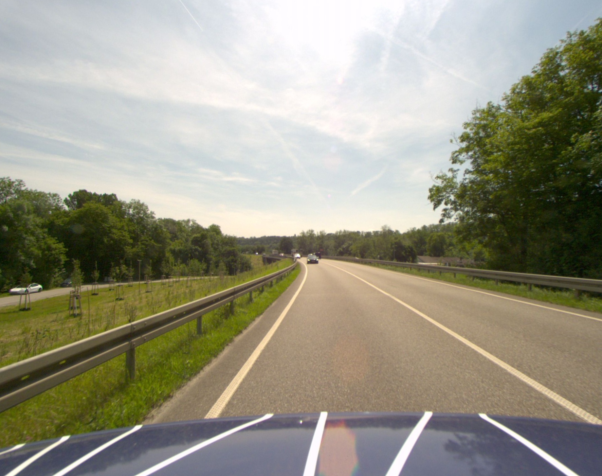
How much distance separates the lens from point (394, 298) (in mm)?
10665

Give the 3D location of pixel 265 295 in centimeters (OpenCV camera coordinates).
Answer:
(-126, 218, 1167)

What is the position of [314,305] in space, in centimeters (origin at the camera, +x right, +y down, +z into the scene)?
(51, 225, 1012)

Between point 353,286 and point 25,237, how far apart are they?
55.5m

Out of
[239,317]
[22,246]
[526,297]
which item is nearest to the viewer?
[239,317]

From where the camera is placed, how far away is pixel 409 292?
1252 centimetres

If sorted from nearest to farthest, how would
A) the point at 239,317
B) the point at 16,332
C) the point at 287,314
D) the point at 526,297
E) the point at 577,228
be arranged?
the point at 239,317, the point at 287,314, the point at 526,297, the point at 577,228, the point at 16,332

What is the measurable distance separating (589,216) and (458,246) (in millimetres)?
12398

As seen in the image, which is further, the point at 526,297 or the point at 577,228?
the point at 577,228

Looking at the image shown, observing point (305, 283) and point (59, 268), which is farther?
point (59, 268)

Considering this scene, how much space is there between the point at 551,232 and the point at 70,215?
81966mm

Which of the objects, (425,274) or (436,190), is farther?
(436,190)

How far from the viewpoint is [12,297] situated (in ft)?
143

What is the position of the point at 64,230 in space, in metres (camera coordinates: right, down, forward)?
(-48.50, -1.29, 68.75)

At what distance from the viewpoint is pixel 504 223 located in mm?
19407

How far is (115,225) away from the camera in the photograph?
238 ft

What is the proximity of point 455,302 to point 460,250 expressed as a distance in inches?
612

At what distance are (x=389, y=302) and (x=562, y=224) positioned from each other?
8670mm

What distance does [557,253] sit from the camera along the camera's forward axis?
1228 cm

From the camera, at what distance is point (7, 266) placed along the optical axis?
48.3 metres

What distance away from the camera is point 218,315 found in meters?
7.48

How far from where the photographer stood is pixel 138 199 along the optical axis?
84327 millimetres

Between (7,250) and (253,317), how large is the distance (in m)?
60.1
